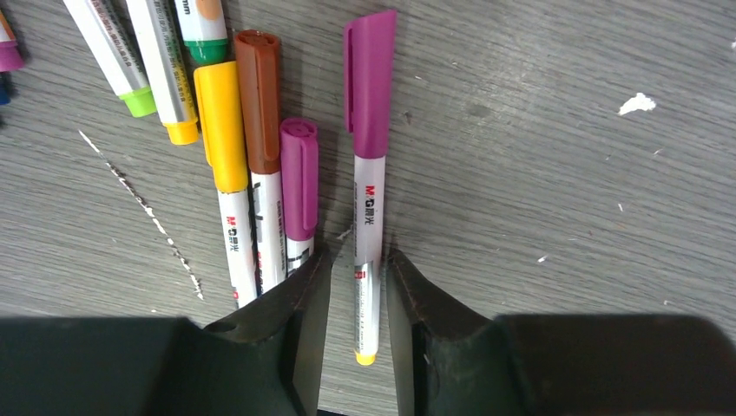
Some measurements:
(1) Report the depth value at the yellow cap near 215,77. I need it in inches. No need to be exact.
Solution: 4 in, roughly.
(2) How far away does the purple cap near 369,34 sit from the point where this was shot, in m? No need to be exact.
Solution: Roughly 0.10 m from the viewpoint.
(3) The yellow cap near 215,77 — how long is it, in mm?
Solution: It measures roughly 39 mm.
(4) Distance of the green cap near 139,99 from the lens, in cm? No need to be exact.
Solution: Maybe 11 cm.
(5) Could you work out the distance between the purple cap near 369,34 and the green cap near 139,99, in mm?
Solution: Around 72 mm, point to point.
